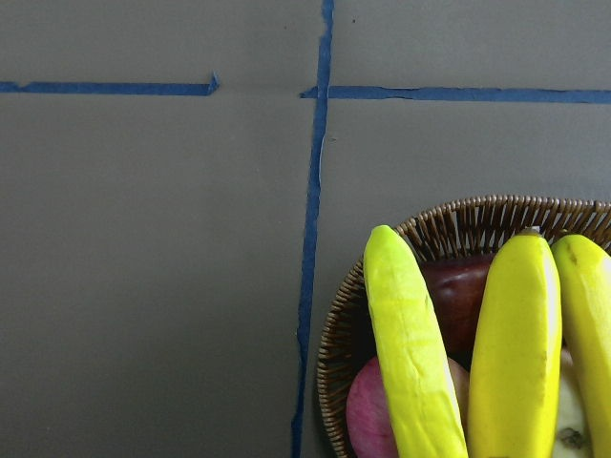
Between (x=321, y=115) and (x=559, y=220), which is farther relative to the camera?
(x=321, y=115)

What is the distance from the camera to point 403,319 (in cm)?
22.7

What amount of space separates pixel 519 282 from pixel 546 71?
0.184m

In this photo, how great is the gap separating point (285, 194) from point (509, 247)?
0.553ft

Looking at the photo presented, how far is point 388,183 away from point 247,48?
0.522ft

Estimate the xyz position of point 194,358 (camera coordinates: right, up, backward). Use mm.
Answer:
(-89, -104, -350)

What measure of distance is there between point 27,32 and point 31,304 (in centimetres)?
24.0

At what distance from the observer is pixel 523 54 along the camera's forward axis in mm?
328

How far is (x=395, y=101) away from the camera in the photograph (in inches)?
13.35

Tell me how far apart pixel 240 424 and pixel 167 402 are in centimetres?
6.1

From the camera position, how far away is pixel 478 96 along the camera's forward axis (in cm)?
33.1

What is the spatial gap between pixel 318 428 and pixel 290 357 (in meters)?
0.057

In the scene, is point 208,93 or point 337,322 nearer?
point 337,322

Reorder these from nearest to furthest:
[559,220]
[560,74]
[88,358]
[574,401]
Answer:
[574,401] < [559,220] < [560,74] < [88,358]

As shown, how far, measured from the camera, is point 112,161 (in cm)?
37.1

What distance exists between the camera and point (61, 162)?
37.7 cm

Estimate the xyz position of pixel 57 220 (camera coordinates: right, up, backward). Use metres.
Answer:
(-0.211, 0.006, -0.375)

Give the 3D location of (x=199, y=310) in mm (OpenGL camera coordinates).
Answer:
(-86, -66, -352)

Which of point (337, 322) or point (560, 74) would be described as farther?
point (560, 74)

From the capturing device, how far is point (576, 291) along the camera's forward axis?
229 millimetres

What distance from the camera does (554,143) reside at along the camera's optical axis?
1.054 feet

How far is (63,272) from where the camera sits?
371 mm

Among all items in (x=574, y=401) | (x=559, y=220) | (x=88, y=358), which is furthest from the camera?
(x=88, y=358)
